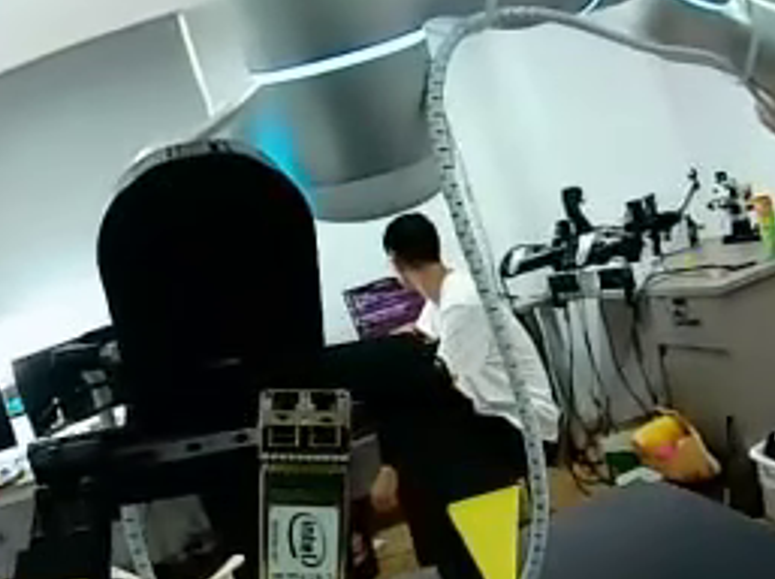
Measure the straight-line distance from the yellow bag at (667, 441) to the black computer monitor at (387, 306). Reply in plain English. Looks like 1411 mm.
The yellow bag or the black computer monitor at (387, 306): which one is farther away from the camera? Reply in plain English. That's the black computer monitor.
